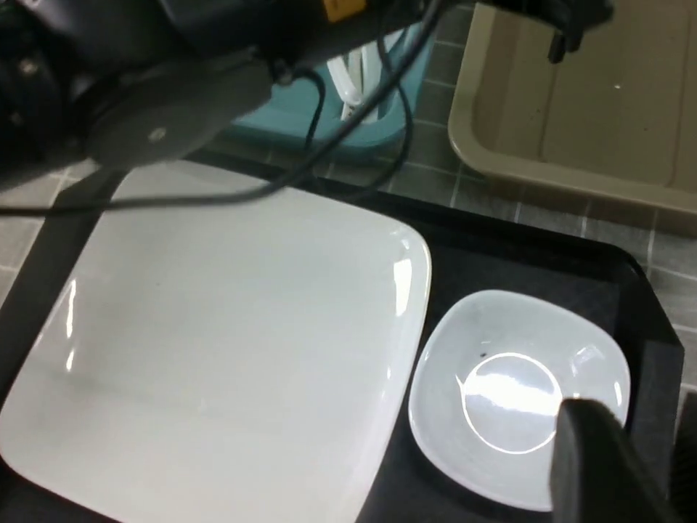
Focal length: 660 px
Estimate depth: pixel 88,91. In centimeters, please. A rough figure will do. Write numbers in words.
twenty-two centimetres
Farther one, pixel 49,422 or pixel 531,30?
pixel 531,30
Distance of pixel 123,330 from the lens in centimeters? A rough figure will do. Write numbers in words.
forty-seven centimetres
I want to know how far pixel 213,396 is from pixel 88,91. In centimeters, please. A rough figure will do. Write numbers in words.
twenty-seven centimetres
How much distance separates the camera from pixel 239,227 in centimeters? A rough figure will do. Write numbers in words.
forty-nine centimetres
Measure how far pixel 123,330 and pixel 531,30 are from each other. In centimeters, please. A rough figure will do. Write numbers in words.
thirty-nine centimetres
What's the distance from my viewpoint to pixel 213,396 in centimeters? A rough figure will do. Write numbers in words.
forty-five centimetres
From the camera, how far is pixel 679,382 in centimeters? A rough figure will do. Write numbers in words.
forty centimetres
